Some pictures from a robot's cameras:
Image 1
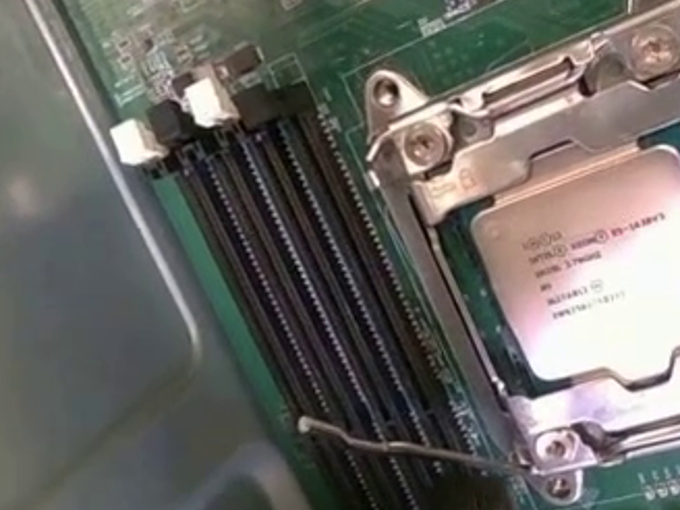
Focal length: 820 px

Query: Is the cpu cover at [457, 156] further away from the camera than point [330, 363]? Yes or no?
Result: No.
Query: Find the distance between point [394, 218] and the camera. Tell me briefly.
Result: The depth of point [394, 218] is 7 in.
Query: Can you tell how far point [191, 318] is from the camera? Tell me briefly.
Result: Point [191, 318] sits 8 in from the camera.
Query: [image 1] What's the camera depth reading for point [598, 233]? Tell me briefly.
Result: The picture puts point [598, 233] at a depth of 6 in.
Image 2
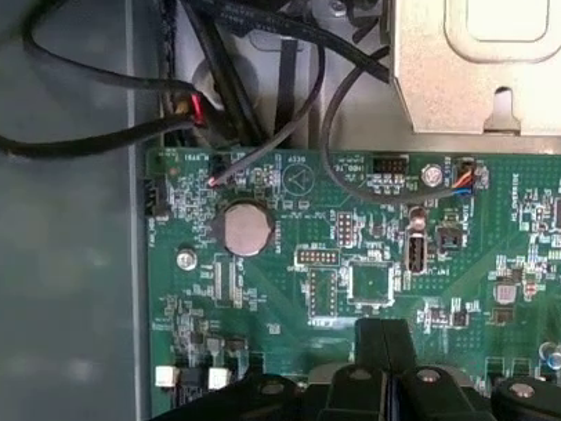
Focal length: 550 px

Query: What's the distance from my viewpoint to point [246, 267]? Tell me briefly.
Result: Looking through the camera, point [246, 267] is about 8 in away.
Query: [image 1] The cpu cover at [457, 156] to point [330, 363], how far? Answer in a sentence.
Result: As the crow flies, the cpu cover at [457, 156] to point [330, 363] is 2 in.
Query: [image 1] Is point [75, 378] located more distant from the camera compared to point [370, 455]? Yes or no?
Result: No.
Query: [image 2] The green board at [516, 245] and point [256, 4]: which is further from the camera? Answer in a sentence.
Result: Between the green board at [516, 245] and point [256, 4], the one lying at greater depth is the green board at [516, 245].
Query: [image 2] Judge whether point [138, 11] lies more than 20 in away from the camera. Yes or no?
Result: No.
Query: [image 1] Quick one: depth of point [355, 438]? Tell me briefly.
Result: Point [355, 438] is at a depth of 8 in.
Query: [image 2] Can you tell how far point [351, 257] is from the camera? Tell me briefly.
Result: Point [351, 257] has a depth from the camera of 8 in.
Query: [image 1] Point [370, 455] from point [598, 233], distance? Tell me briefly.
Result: The 3D distance between point [370, 455] and point [598, 233] comes to 3 in.
